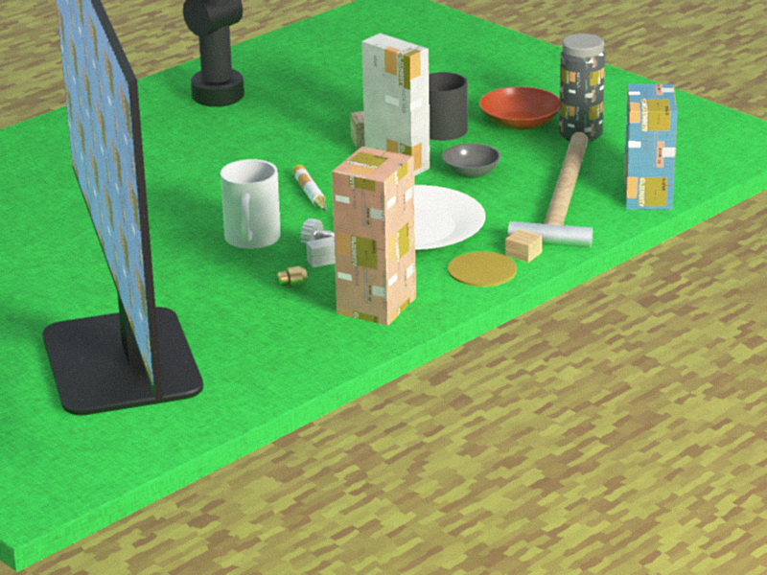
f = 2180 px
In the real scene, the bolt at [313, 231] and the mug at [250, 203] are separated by 0.09 meters, point to point.
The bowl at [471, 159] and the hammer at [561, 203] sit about 0.21 meters from each other.
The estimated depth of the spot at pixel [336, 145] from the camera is 3.20 meters.
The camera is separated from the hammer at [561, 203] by 2.97 meters.
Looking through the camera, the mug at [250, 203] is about 2.89 meters away.
